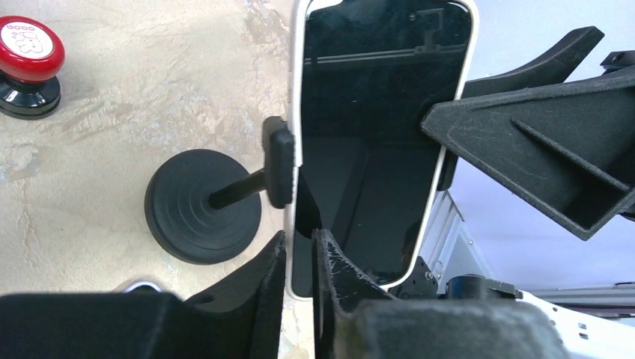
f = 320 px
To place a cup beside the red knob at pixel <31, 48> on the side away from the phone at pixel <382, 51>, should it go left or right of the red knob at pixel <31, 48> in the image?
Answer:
left
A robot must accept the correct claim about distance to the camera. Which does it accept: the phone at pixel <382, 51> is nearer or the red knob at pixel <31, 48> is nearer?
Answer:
the phone is nearer
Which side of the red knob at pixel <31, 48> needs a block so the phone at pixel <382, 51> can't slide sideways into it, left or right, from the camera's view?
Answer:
right
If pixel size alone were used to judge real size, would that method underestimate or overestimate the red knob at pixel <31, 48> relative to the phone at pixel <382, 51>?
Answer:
underestimate
